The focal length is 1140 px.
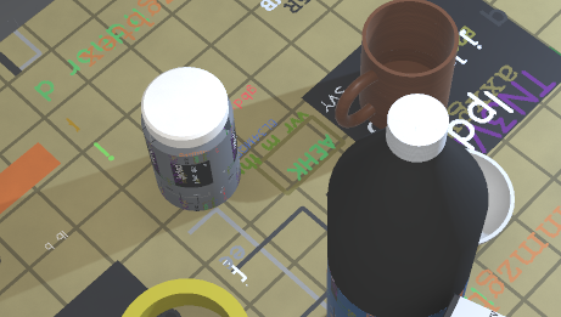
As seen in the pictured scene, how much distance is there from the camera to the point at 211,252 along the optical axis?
0.87m

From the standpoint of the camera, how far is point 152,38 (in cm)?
97.1

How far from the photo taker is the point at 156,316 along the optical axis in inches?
33.27

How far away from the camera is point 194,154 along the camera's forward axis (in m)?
0.81

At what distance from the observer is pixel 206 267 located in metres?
0.86

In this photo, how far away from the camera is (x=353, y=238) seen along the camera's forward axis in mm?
611

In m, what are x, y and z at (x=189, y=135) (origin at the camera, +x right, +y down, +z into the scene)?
(-0.063, -0.016, 0.792)

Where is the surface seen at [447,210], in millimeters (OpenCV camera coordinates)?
(86, 27, 591)

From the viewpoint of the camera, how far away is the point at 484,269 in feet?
2.81

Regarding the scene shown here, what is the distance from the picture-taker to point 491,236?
0.84m

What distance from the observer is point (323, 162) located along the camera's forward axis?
90.6cm

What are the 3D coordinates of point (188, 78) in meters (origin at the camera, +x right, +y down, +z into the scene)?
(-0.066, -0.057, 0.816)
